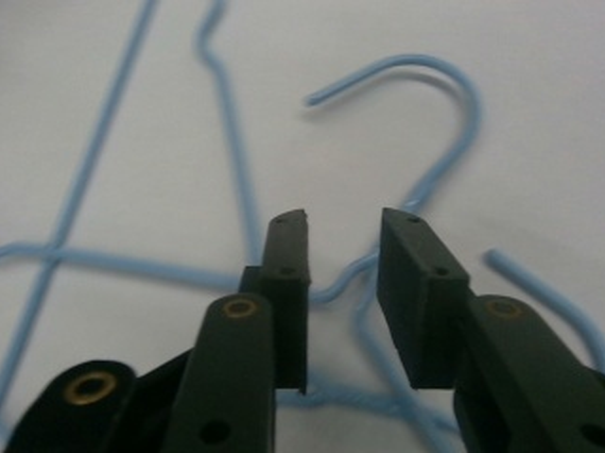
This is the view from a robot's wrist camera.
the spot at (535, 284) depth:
13.1 cm.
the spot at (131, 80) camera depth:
19.0 cm.
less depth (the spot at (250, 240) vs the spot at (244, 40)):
The spot at (250, 240).
